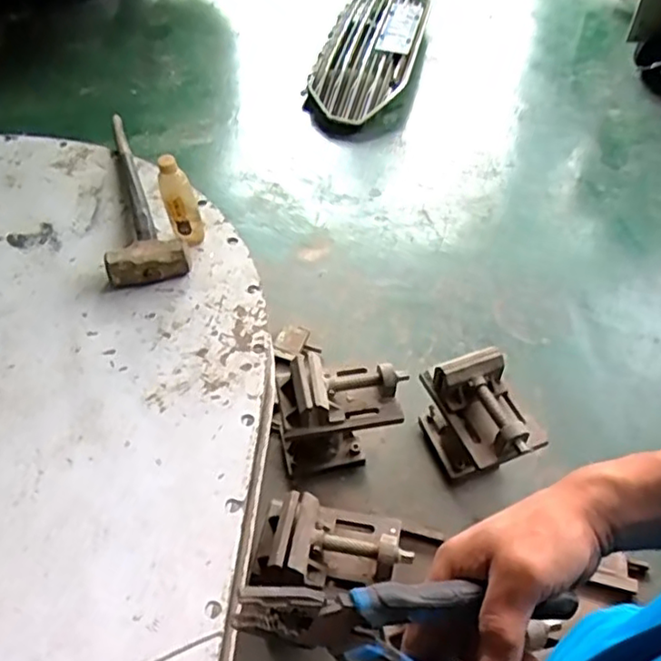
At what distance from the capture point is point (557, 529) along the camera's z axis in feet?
1.17

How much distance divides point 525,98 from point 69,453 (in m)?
2.28

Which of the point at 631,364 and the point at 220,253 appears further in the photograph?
the point at 631,364

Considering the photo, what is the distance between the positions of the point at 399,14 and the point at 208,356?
201.5 cm

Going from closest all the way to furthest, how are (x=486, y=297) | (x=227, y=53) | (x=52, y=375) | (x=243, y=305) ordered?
(x=52, y=375) → (x=243, y=305) → (x=486, y=297) → (x=227, y=53)

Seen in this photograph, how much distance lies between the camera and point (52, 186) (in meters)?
1.40

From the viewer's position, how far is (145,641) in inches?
32.63

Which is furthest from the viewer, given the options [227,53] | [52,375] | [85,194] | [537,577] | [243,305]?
[227,53]

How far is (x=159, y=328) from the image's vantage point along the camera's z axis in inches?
45.50

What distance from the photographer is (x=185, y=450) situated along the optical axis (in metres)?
1.01

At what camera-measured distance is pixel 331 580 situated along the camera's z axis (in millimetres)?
1189

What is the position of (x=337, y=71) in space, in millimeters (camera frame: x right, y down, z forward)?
(26, -985, 2418)

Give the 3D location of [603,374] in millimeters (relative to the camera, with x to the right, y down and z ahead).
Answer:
(761, 123, 1774)

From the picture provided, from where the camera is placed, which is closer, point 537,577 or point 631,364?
point 537,577

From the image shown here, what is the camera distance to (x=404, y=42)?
2441mm

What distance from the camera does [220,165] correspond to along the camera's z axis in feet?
7.62

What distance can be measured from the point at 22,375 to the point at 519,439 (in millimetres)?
944

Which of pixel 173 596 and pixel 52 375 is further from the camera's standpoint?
pixel 52 375

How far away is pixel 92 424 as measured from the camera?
40.72 inches

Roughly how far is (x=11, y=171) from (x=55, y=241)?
26.9 centimetres

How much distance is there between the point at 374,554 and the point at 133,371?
1.788 feet

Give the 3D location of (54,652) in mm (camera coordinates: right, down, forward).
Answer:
(-355, 415, 820)

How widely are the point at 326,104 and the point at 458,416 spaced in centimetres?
148.2
